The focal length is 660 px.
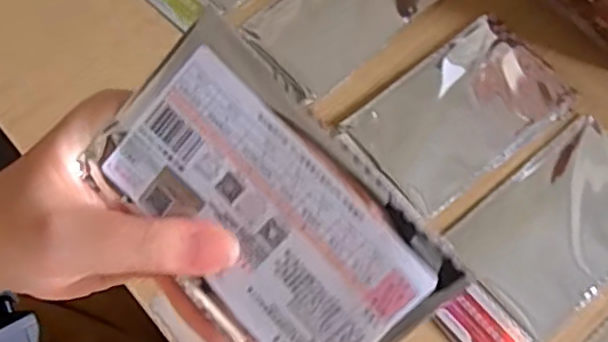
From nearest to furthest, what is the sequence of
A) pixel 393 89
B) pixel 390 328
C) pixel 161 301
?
pixel 390 328 < pixel 161 301 < pixel 393 89

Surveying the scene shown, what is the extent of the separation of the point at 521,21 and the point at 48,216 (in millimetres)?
323

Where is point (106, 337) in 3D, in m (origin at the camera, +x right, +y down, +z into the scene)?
(-0.164, 0.139, 0.540)

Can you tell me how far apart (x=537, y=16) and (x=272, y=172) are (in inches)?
11.21

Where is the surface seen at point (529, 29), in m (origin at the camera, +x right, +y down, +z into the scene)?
(0.139, -0.088, 0.420)

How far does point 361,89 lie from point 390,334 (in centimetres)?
22.2

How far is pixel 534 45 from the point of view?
414 millimetres

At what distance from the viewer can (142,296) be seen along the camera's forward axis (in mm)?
361

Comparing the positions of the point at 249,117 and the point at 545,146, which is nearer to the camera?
the point at 249,117

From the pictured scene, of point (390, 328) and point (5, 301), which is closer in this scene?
point (390, 328)

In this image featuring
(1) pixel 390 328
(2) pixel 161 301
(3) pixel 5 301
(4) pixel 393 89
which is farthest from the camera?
(4) pixel 393 89

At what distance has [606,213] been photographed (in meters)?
0.378

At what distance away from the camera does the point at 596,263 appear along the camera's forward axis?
36.6 centimetres

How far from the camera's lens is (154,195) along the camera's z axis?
220 mm

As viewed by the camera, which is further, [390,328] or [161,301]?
[161,301]

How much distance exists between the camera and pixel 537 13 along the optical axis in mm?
425

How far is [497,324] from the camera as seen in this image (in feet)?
1.150

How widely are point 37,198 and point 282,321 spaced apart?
3.52 inches

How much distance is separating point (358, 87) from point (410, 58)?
0.131ft

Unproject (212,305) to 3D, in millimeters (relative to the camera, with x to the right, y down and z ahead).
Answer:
(-31, 45, 217)

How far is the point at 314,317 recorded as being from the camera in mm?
206

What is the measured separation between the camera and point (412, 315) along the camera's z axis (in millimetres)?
199

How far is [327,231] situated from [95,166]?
84 millimetres
